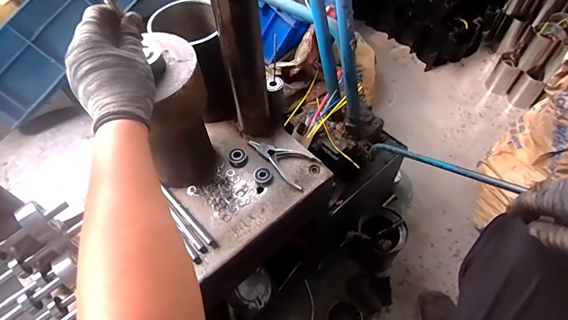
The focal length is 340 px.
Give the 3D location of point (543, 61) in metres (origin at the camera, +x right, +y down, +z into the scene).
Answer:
(0.847, -0.323, 1.125)

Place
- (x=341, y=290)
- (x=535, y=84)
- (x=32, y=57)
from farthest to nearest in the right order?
1. (x=535, y=84)
2. (x=341, y=290)
3. (x=32, y=57)

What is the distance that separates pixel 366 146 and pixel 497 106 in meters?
0.79

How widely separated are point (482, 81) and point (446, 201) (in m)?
0.59

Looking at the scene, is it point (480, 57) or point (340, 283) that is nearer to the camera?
point (340, 283)

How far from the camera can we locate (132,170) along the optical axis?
1.051 feet

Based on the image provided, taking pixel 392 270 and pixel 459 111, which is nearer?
pixel 392 270

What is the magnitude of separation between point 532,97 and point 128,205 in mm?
1410

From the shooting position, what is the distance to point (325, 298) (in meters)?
0.89

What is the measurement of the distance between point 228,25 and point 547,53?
1123 mm

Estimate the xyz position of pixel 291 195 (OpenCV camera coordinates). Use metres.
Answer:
(0.012, 0.061, 0.585)

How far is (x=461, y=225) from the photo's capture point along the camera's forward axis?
990mm

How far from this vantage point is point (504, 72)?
3.996 feet

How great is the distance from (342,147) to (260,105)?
0.22 metres

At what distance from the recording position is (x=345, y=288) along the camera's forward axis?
0.90 m

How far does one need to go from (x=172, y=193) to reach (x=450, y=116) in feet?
3.42

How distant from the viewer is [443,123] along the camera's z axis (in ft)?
4.00

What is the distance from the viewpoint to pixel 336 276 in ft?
3.04

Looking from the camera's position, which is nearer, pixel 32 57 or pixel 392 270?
pixel 32 57

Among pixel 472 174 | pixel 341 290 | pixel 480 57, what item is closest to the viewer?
pixel 472 174

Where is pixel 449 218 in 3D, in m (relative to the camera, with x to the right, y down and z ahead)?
(0.484, 0.171, 1.007)

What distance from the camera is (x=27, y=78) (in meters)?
0.62

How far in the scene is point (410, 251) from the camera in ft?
3.15
